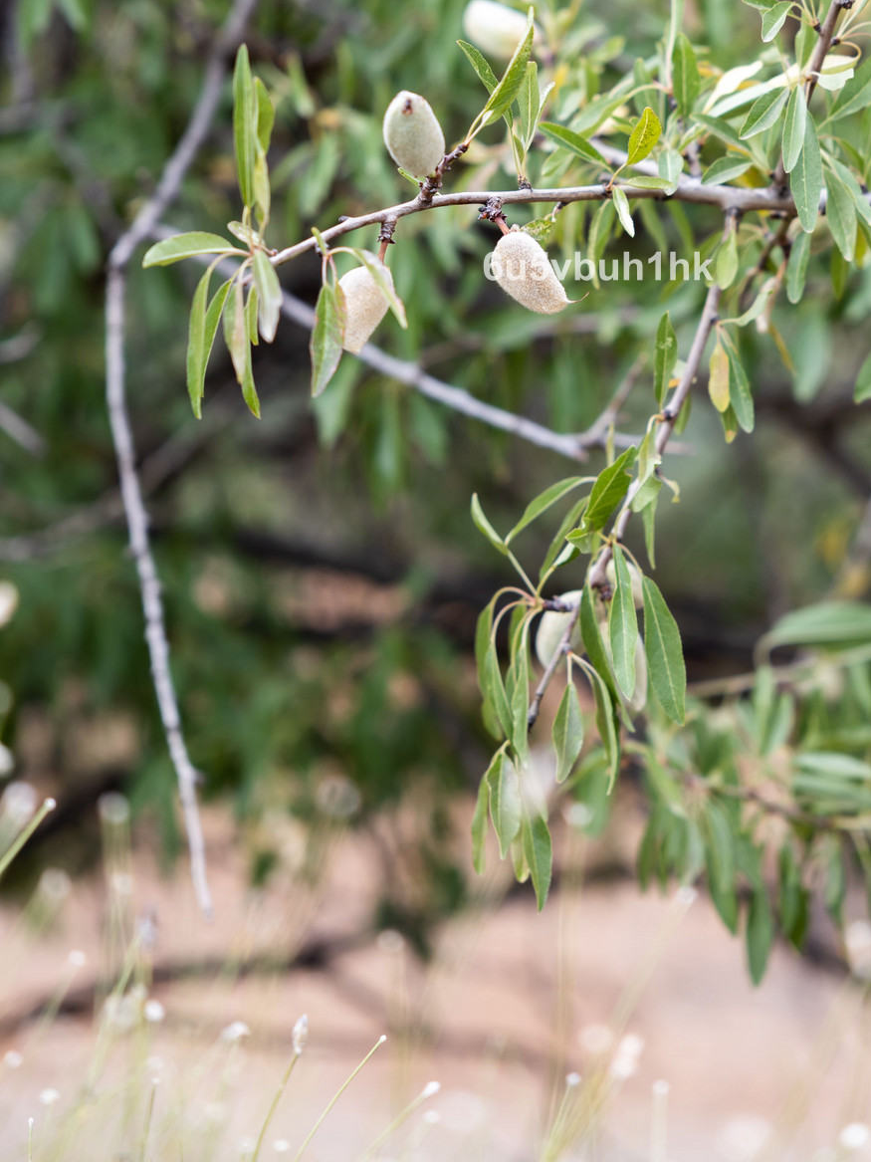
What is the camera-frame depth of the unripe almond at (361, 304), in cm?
170.5
